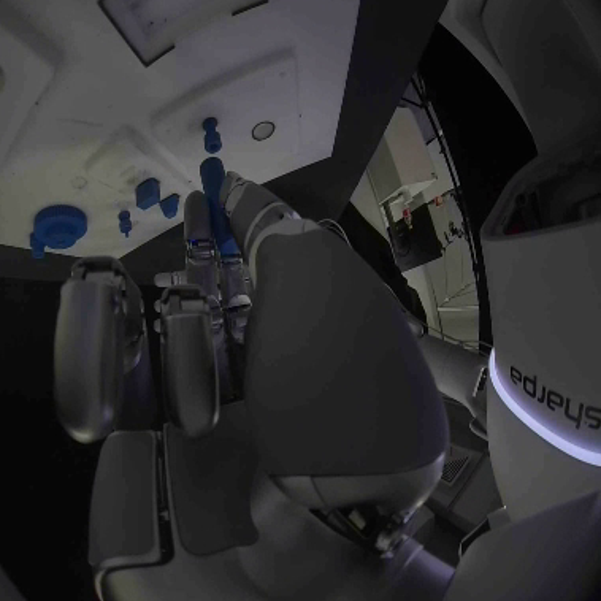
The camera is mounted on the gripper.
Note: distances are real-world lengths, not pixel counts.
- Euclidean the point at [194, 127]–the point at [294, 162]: 5.6 inches
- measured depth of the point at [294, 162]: 9.6 inches
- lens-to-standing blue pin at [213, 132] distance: 4.9 inches
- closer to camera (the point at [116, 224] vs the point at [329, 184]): the point at [116, 224]
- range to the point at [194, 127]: 4.9 inches
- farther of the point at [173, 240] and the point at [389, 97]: the point at [173, 240]
